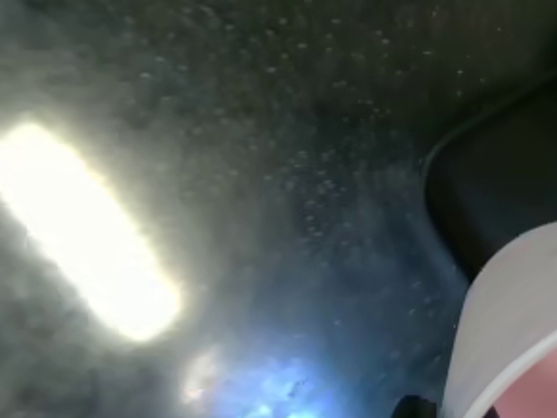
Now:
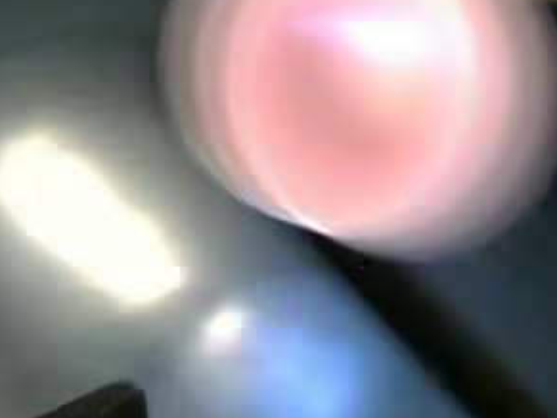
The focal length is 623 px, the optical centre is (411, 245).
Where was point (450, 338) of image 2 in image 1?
out of view
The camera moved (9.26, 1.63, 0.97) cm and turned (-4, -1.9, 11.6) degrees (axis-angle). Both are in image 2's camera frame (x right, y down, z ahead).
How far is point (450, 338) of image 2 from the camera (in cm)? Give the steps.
In image 1: out of view, so can't triangulate
Depth by eye ≈ 26.0 cm
